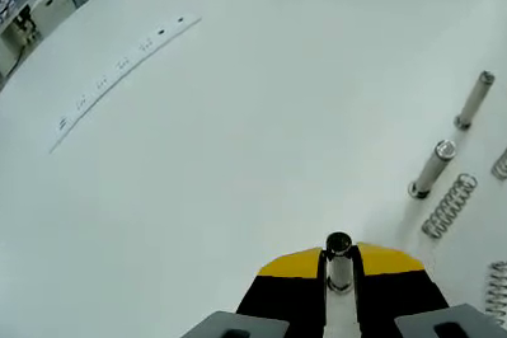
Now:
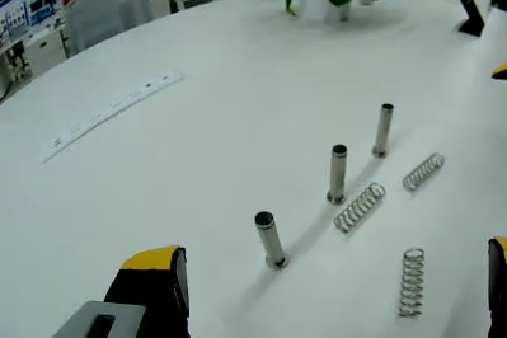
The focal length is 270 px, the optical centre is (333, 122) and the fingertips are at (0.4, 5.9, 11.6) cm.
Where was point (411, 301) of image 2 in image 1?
[495, 318]
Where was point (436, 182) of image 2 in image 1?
out of view
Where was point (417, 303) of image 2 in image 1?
[501, 320]
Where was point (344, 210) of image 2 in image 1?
[435, 210]
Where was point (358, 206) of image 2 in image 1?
[450, 205]
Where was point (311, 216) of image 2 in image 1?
[395, 219]
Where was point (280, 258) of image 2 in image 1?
[343, 284]
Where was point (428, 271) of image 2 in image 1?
out of view
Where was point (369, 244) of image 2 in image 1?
[457, 251]
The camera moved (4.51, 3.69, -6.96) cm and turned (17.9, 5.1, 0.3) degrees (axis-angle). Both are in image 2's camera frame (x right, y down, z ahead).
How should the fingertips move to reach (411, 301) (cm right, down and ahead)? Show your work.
Same point in image 1: (495, 318)
Lens distortion: too large to triangulate
Estimated depth ≈ 15.7 cm
Right of the camera ≈ 5.6 cm
Down from the camera ≈ 12.8 cm
From the fingertips = (right, down, depth) − fingertips = (5.6, 12.8, 15.7) − (0.4, 5.9, 11.6) = (5.2, 6.9, 4.1) cm
Between the fingers? no
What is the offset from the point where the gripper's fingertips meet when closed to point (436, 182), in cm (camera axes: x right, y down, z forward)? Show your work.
Same point in image 1: out of view, so can't triangulate
Estimated depth ≈ 25.3 cm
Right of the camera ≈ 10.4 cm
Down from the camera ≈ 6.0 cm
From the fingertips = (right, down, depth) − fingertips = (10.4, 6.0, 25.3) − (0.4, 5.9, 11.6) = (10.0, 0.1, 13.7) cm
Between the fingers? no
